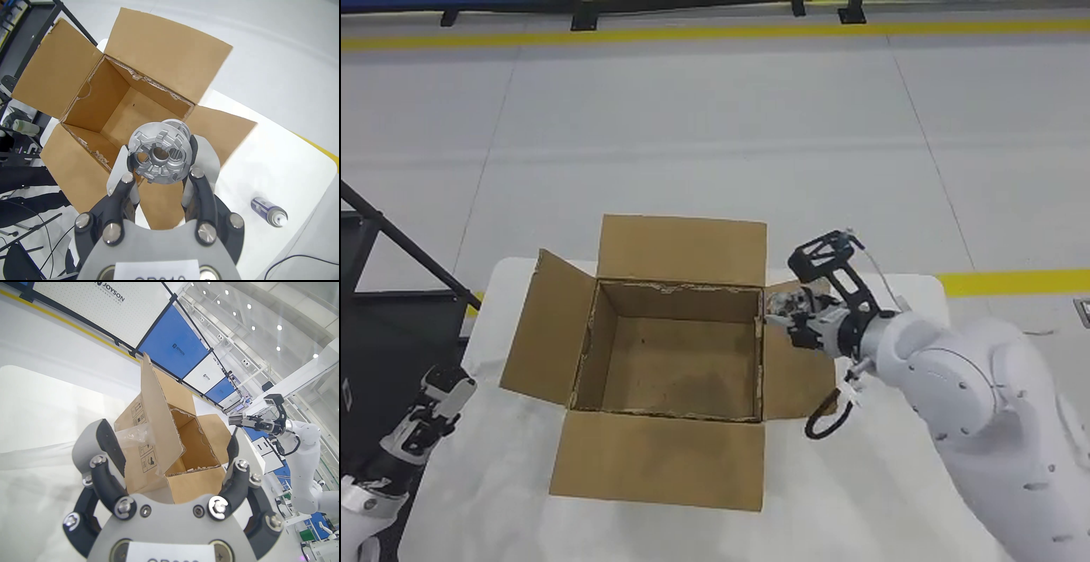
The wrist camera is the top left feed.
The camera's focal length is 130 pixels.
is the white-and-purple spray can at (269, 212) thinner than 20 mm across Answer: no
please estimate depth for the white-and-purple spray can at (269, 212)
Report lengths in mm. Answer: Seen from the camera, the white-and-purple spray can at (269, 212) lies at a depth of 263 mm.
